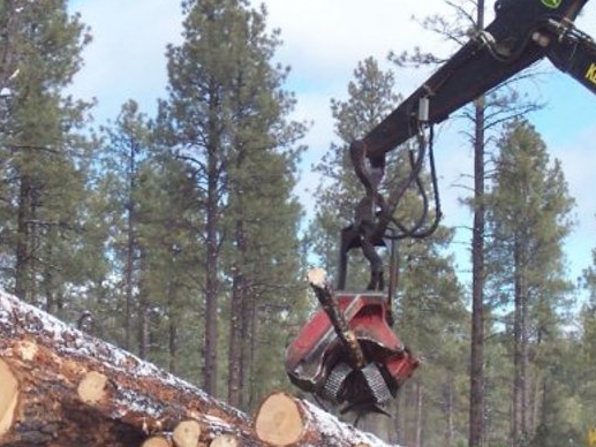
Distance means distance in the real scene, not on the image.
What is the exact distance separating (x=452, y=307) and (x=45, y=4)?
1534 centimetres

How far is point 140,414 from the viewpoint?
5.23 m

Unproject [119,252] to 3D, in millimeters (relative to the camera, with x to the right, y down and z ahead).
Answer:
(-5848, 964, 39712)

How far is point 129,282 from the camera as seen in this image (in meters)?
37.3

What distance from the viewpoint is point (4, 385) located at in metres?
4.83

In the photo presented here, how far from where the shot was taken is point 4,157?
952 inches

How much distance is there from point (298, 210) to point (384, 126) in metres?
20.6

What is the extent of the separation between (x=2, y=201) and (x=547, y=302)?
75.2 feet

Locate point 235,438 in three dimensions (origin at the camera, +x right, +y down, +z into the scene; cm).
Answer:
(-27, 92, 519)

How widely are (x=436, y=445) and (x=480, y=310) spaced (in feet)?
147

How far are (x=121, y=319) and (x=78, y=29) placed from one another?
49.0 feet

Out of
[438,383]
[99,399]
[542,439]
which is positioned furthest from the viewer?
[438,383]

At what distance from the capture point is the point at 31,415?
4885mm

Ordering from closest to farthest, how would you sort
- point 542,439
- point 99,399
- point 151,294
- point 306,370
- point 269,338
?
point 99,399 < point 306,370 < point 542,439 < point 151,294 < point 269,338

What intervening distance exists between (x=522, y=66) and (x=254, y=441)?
20.4 ft

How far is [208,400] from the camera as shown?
572cm

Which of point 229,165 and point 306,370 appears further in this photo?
point 229,165

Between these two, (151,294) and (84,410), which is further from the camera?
(151,294)

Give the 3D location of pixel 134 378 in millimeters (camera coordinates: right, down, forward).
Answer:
(-728, 690, 5390)

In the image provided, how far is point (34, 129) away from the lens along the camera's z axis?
959 inches

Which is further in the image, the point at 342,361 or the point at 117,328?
the point at 117,328

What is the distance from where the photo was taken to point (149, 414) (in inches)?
207

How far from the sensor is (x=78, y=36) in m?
26.4
